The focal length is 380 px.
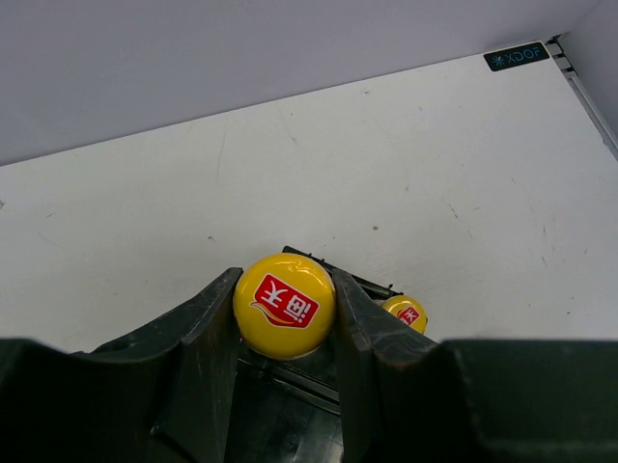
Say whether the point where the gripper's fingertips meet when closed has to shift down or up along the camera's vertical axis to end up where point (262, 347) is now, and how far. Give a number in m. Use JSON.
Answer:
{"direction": "down", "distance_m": 0.018}

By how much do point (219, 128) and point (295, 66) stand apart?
5.09 inches

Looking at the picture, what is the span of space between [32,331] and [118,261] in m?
0.12

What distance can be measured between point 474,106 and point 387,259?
279mm

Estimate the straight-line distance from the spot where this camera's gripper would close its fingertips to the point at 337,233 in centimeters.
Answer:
33.7

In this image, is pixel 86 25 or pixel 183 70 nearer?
pixel 86 25

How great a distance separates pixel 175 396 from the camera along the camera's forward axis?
6.7 centimetres

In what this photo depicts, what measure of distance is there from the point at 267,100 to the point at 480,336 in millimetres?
415

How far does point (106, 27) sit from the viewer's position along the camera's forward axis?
0.35m

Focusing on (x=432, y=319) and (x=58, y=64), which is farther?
(x=432, y=319)

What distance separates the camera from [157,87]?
0.44 meters

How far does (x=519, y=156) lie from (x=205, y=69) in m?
0.44

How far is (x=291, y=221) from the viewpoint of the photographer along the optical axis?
481 millimetres

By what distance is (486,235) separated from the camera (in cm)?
49.8

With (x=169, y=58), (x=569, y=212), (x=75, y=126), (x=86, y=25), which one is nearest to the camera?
(x=86, y=25)

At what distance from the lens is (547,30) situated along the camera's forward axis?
60.2 centimetres

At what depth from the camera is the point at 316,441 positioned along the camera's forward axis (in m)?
0.41

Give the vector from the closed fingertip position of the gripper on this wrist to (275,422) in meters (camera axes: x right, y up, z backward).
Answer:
(-0.023, -0.187, -0.260)

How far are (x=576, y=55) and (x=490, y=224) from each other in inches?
14.92

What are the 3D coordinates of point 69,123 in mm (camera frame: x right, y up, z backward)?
(-277, 133, -447)

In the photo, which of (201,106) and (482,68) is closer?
(201,106)

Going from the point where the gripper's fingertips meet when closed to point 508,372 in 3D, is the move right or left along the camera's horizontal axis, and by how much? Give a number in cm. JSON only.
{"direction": "right", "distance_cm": 2.3}

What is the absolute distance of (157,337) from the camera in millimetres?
81

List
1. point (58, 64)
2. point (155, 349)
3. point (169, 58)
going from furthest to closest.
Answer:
point (169, 58)
point (58, 64)
point (155, 349)

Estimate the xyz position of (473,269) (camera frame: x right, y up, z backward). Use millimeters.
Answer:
(220, -44, -483)

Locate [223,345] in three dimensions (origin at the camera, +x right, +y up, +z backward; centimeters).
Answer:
(-2.2, -3.1, -10.5)

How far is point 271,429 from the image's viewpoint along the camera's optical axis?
407 mm
